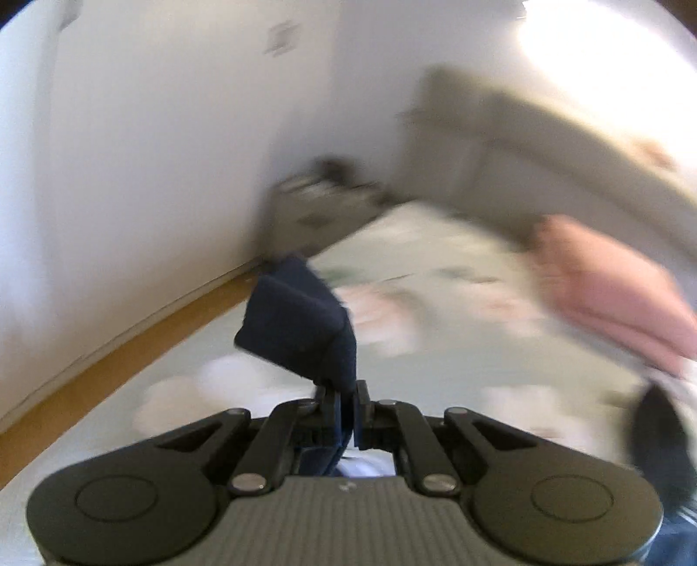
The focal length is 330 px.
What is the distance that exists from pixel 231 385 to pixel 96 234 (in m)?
0.810

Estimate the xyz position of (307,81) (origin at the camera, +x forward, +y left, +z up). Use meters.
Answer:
(1.232, 0.181, 1.042)

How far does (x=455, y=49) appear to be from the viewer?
106.7 cm

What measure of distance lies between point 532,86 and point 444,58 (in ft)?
1.373

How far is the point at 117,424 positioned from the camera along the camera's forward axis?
0.243m

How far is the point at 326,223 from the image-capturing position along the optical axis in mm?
1357

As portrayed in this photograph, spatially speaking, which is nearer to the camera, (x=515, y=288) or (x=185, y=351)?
(x=185, y=351)

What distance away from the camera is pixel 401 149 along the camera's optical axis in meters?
1.212

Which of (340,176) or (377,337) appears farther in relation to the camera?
(340,176)

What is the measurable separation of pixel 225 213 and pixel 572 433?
1339 millimetres

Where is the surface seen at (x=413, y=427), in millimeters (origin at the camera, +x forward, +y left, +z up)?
(84, -18, -33)

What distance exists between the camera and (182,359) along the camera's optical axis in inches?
13.15

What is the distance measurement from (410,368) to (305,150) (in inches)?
55.81

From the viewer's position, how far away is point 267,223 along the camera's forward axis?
1485 mm

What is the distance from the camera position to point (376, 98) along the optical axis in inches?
53.26

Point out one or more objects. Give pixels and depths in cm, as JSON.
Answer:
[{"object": "nightstand", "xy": [318, 205], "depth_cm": 133.7}]

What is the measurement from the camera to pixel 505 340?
0.535 meters

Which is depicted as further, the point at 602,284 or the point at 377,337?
the point at 602,284
